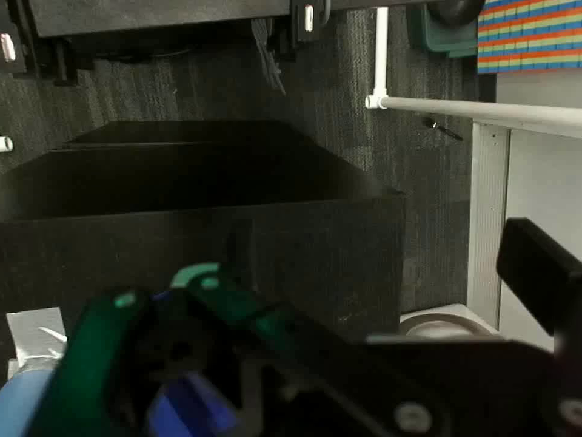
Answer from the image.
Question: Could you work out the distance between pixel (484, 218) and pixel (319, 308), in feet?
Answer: 6.0 feet

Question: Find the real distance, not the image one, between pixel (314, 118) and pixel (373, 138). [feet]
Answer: 0.9 feet

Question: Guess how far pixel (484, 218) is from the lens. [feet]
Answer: 7.0 feet

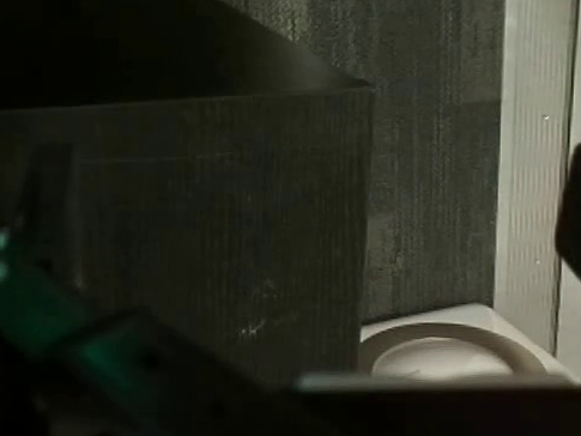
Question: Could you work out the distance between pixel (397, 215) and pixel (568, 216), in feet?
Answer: 6.3 feet

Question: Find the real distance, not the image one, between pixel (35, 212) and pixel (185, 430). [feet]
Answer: 0.2 feet

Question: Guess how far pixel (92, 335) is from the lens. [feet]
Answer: 0.3 feet

